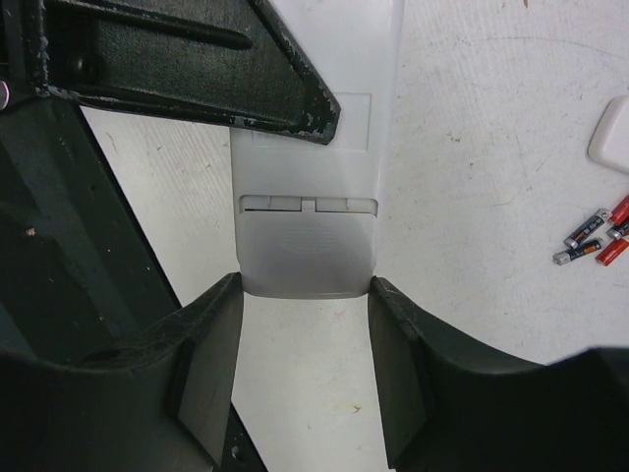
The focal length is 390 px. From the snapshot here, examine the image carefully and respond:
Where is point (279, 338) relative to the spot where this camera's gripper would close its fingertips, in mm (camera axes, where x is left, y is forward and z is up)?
(27, 200, -75)

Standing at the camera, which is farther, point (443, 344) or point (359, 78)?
point (359, 78)

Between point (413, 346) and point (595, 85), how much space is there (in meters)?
0.339

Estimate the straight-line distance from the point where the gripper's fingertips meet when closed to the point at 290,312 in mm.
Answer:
201

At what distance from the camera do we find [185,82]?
0.367 feet

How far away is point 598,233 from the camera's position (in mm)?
337

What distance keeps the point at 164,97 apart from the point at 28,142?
255 millimetres

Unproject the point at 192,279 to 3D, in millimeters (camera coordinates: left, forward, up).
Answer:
(103, 332, -38)

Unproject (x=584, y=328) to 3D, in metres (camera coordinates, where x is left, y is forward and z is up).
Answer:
(-0.257, 0.362, -0.089)

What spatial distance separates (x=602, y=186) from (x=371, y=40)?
31.5 centimetres

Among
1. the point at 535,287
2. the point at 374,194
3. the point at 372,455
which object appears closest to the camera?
the point at 374,194

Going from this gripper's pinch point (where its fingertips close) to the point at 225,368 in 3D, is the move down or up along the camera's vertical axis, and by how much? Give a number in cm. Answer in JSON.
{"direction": "down", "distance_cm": 2.0}

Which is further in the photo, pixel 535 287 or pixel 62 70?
pixel 535 287

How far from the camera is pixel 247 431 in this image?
37.2 centimetres

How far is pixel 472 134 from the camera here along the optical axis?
1.026 ft

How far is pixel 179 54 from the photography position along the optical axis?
109 millimetres

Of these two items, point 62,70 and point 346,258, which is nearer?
point 62,70

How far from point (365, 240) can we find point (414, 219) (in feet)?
0.669

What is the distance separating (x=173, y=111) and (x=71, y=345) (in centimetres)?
31.2

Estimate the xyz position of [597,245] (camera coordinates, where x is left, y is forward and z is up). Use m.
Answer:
(-0.246, 0.332, -0.009)

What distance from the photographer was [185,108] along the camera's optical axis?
0.115 meters

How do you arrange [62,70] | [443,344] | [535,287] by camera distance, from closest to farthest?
[443,344], [62,70], [535,287]

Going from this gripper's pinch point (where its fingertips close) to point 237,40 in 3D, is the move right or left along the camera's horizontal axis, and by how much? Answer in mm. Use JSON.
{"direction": "left", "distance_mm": 18}

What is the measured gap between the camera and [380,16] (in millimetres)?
114

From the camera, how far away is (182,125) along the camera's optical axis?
300mm

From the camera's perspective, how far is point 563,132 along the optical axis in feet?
1.037
